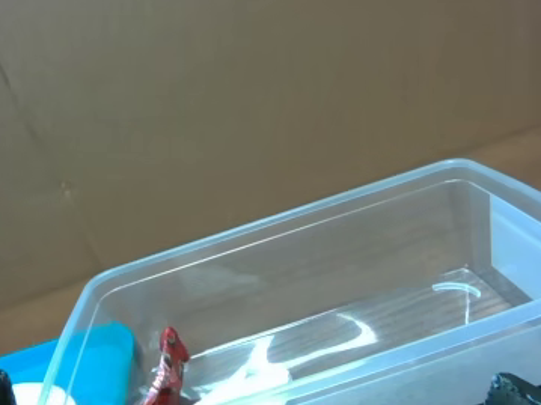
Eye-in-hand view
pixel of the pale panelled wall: not in view
distance from camera to the tub seen at [403, 237]: 41 centimetres
3D distance between the point at [139, 62] and the point at [146, 341]: 32 centimetres
